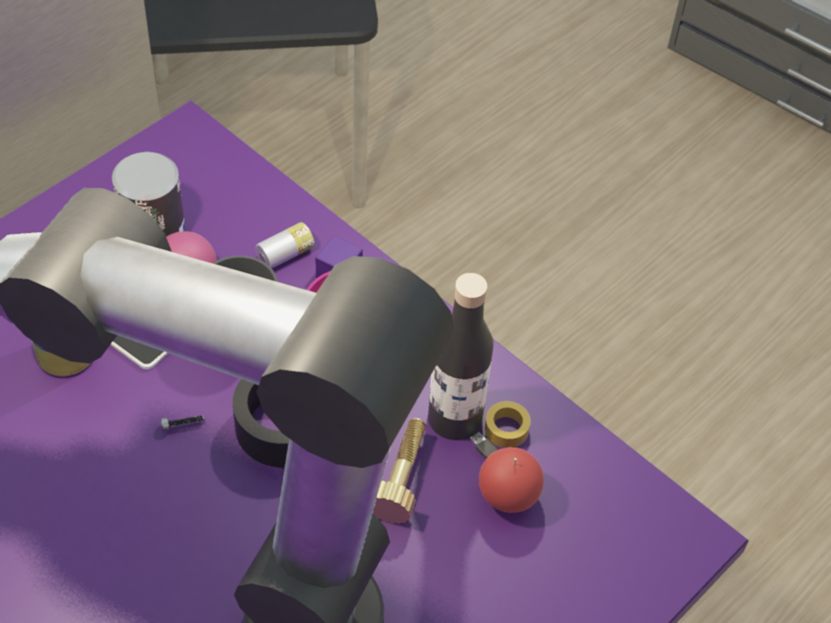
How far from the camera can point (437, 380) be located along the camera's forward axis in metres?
1.474

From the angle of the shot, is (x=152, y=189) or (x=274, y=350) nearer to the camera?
(x=274, y=350)

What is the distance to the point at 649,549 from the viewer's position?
146.8 centimetres

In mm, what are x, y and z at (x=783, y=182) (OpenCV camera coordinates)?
(755, -264, 2924)

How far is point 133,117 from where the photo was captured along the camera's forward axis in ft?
6.299

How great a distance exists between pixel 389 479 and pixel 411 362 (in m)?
0.506

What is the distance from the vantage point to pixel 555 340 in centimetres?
265.2

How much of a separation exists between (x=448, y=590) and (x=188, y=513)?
0.279 metres

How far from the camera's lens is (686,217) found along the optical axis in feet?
9.362

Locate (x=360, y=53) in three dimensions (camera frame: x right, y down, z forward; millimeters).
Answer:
(-96, -453, 2505)

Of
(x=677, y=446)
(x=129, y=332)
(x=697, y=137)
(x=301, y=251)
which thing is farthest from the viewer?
(x=697, y=137)

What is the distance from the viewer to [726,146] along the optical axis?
298.1 cm

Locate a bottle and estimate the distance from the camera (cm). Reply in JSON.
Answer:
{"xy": [462, 366], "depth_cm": 142.9}

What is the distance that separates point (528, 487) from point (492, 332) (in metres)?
1.218

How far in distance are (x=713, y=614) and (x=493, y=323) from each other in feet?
2.217

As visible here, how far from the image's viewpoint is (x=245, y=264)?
1.582 meters

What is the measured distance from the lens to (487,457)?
1.520 m

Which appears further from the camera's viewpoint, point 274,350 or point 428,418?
point 428,418
